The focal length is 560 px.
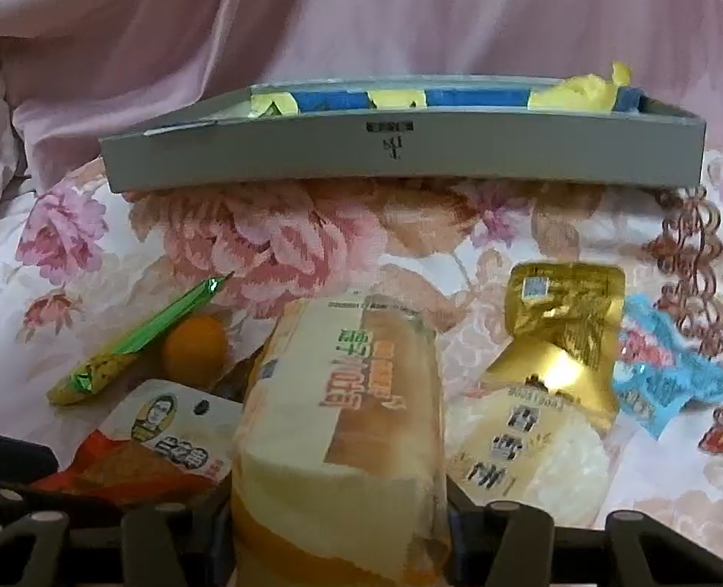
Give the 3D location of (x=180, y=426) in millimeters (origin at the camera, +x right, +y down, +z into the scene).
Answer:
(-72, 52, 212)

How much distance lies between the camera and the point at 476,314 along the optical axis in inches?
11.36

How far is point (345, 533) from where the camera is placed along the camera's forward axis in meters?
0.096

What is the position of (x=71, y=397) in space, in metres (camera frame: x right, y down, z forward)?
(-0.139, 0.048, 0.243)

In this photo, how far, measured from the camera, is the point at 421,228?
0.315m

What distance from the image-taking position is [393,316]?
143 millimetres

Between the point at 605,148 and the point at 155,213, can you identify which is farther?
the point at 155,213

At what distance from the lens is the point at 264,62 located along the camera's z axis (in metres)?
0.571

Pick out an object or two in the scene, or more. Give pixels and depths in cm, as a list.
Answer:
- gold-topped rice cake packet [548,381]: 22.5 cm
- small blue wrapped sweet [663,381]: 22.1 cm

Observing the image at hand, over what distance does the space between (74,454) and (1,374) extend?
101 mm

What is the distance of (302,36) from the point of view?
0.567 meters

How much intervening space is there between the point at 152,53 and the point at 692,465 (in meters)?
0.534

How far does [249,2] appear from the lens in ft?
1.637

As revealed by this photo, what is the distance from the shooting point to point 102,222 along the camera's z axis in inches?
14.46

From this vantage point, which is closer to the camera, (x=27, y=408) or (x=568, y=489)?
(x=568, y=489)

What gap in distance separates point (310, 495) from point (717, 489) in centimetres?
16.9

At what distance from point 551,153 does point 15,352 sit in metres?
0.316

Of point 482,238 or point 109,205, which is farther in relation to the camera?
point 109,205
